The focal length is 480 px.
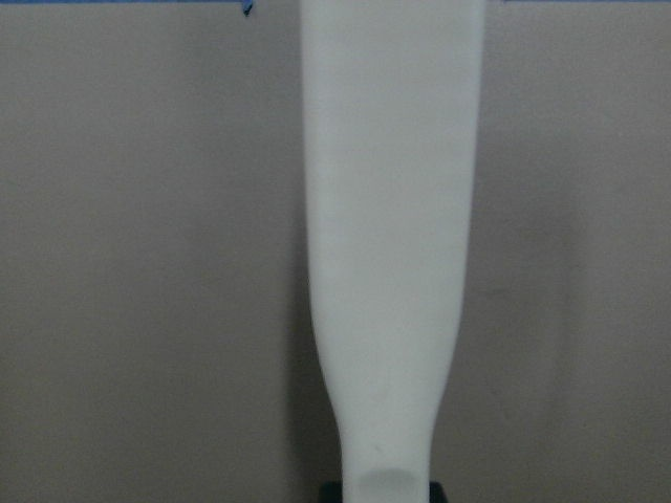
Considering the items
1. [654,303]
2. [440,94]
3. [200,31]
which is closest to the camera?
[440,94]

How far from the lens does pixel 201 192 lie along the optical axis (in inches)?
11.55

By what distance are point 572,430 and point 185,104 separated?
297mm

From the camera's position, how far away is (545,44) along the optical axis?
0.899ft

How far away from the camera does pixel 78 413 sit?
302mm

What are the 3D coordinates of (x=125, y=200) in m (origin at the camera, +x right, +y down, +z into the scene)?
(-0.130, -0.030, 0.297)

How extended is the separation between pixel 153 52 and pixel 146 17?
22mm

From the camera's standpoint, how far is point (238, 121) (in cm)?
29.1

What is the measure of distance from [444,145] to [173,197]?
0.735 ft

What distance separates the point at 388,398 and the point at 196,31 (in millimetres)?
263

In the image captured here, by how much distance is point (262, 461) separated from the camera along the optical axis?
0.959 ft

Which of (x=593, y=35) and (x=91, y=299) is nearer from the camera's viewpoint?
(x=593, y=35)

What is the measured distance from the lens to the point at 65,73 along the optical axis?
11.77 inches

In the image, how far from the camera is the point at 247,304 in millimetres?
292

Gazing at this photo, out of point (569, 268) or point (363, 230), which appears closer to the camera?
point (363, 230)

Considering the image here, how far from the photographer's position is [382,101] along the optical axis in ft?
0.347

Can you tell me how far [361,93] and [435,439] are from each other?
0.768 feet

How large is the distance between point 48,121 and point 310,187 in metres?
0.264

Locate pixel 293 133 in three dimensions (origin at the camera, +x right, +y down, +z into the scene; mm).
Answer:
(-26, -69, 288)

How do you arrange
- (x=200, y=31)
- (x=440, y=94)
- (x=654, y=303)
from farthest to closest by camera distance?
(x=200, y=31), (x=654, y=303), (x=440, y=94)

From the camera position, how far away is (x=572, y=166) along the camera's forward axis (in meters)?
0.274

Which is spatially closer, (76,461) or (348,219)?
(348,219)

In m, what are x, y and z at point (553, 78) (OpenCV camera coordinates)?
(0.122, -0.097, 0.274)
